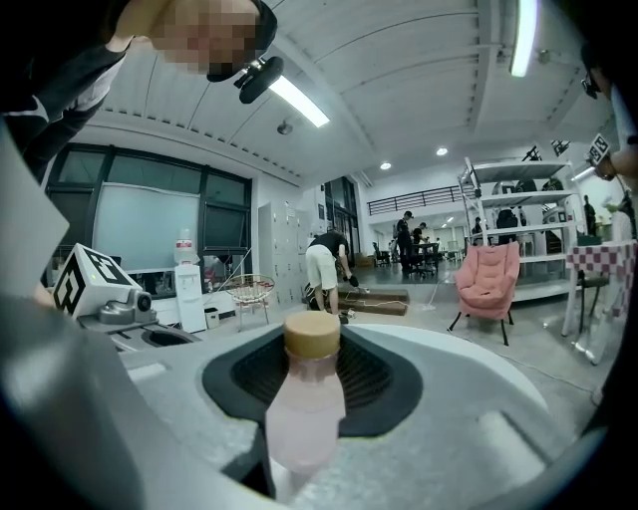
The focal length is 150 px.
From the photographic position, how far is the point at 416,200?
5.205 m

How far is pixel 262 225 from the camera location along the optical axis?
2.558m

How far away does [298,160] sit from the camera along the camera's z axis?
2.829m

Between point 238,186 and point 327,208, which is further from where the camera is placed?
point 327,208

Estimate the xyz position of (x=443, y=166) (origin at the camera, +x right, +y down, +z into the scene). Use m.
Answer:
(4.942, -3.371, 4.480)

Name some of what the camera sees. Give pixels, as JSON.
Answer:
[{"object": "pink armchair", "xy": [488, 274]}, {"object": "wire basket", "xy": [247, 290]}]

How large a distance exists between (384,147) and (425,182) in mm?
4046

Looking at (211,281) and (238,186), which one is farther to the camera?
(238,186)

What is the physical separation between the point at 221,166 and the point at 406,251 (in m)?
3.955

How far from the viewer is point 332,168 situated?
3042 mm

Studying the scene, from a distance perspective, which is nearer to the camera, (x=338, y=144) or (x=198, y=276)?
(x=198, y=276)

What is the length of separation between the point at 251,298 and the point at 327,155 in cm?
284.4

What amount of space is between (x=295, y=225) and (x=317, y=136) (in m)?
1.619

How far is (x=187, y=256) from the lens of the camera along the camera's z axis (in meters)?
1.515

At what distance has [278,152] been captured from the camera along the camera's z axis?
2511 millimetres

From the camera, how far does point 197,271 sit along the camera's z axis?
1573 mm

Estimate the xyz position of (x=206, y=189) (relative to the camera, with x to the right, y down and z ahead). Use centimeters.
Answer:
(-194.6, -109.9, 220.2)

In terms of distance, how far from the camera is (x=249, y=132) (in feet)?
6.220
